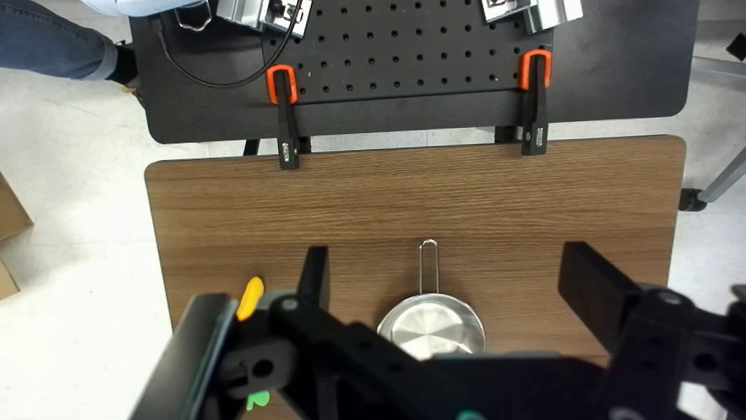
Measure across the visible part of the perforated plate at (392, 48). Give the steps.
True size ≈ 25.2 cm
Edges: (284, 51), (525, 51)
Size in the image = 525 − 284 = 241 px
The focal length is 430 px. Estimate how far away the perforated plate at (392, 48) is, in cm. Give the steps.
Distance from the camera = focal length × true size / size in the image = 430 × 25.2 / 241 = 45.0 cm
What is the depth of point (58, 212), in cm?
122.8
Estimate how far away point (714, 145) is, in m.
1.175
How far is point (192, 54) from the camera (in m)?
0.460
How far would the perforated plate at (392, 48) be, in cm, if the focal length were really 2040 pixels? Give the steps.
Distance from the camera = focal length × true size / size in the image = 2040 × 25.2 / 241 = 213.3 cm
